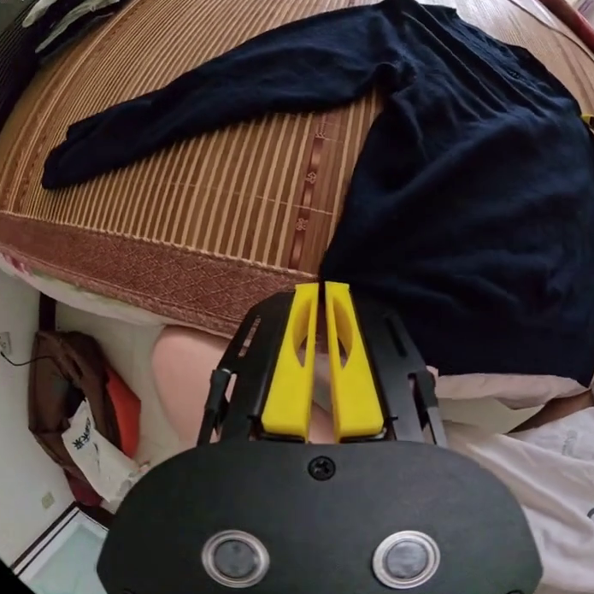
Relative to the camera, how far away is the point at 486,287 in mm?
223

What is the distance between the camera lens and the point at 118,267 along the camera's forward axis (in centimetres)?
23.6

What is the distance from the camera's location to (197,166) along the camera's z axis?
23.2 cm

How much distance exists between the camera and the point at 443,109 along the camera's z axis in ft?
0.691

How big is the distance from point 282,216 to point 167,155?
165 mm

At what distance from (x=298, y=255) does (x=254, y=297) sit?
0.196ft

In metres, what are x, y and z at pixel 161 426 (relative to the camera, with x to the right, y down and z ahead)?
(-0.622, 0.584, 0.910)

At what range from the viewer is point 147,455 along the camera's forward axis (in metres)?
0.933

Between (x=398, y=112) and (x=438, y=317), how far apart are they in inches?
9.57

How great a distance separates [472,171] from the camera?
0.216m

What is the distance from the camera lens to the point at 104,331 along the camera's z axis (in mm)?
891

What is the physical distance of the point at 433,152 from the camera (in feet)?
0.710

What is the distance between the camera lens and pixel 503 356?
0.770 feet

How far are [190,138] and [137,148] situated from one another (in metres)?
0.069

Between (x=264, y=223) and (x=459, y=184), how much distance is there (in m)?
0.227

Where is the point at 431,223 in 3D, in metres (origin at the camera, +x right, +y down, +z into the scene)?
(0.142, -0.077, 0.222)

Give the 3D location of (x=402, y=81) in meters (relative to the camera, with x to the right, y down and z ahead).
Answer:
(0.130, -0.273, 0.209)

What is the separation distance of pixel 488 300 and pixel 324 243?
8.05 inches
